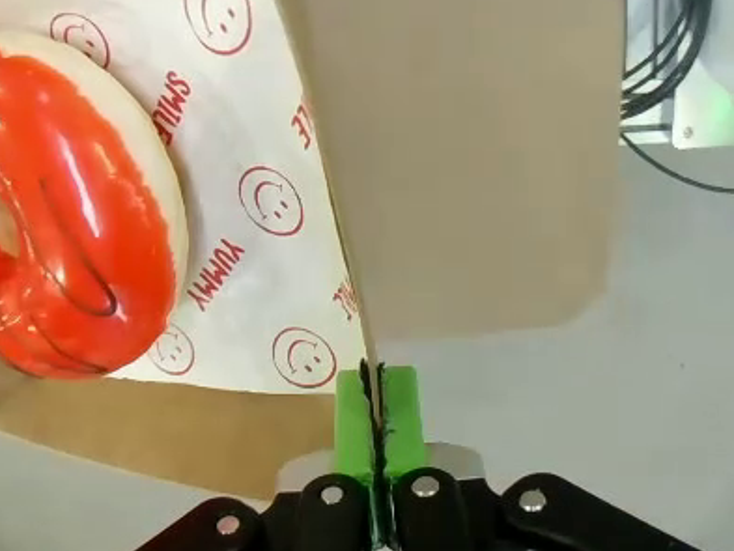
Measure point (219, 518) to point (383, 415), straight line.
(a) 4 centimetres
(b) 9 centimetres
(a) 4 centimetres
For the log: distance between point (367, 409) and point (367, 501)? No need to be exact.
3 centimetres.
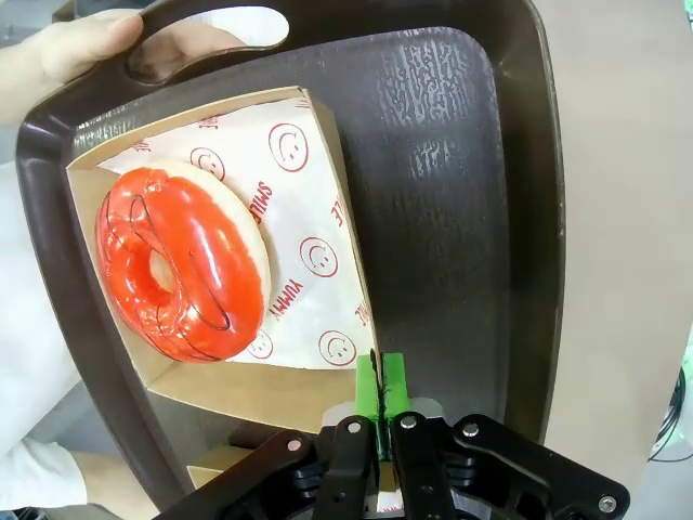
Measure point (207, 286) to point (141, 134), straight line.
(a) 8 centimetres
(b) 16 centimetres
(a) 8 centimetres
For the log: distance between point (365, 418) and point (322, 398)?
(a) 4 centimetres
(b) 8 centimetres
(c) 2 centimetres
(b) 8 centimetres
